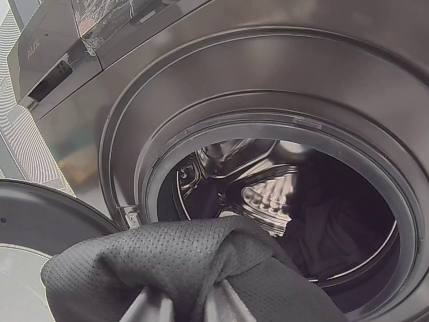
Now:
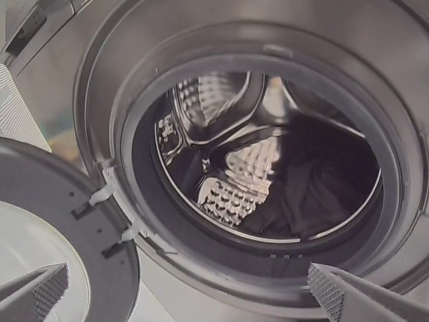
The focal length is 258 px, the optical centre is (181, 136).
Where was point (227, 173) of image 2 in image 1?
[244, 207]
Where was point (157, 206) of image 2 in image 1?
hidden
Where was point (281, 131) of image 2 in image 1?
[297, 168]
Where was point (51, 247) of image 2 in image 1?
hidden
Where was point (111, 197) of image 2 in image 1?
hidden
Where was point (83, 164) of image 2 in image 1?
[105, 206]
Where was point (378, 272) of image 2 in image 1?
[392, 312]
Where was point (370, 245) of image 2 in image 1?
[385, 289]
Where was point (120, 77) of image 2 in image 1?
[147, 133]
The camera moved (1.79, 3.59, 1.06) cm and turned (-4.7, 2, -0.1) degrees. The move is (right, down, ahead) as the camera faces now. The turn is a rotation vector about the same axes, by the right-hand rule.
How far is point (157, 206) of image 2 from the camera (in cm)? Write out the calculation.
Match in image 1: hidden, so can't triangulate
Depth ≈ 37.0 cm
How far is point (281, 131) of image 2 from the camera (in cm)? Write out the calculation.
Match in image 1: (297, 168)
Lens distortion: too large to triangulate
Depth ≈ 51.7 cm
